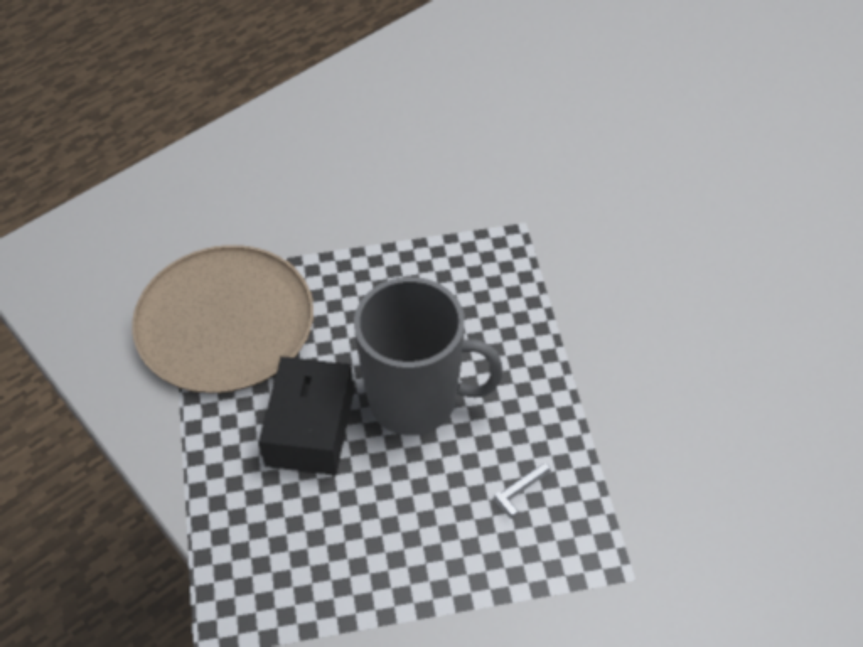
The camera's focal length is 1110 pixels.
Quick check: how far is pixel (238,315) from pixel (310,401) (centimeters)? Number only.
14
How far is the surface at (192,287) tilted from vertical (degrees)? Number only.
90
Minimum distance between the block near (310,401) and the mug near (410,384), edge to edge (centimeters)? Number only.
1
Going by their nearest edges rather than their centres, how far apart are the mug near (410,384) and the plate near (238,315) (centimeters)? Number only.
7
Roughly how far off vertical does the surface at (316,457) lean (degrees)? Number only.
1
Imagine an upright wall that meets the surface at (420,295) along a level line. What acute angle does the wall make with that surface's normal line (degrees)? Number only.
89
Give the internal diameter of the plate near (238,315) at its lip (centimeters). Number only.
15
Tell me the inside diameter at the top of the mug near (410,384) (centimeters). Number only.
7
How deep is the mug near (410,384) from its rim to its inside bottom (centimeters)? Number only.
11
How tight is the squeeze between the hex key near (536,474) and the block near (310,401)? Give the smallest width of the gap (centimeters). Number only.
12
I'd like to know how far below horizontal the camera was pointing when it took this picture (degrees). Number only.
55
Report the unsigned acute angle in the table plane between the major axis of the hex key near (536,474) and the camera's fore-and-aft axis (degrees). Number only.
54
